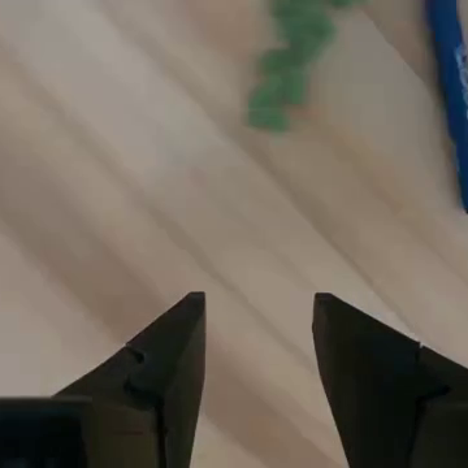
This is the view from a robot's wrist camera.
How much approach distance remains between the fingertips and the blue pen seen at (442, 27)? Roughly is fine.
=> 4 cm
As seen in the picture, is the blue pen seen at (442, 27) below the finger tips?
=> no
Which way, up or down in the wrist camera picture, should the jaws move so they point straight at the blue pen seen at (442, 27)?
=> up
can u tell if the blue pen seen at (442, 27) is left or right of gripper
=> right
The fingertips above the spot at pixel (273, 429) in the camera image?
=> yes
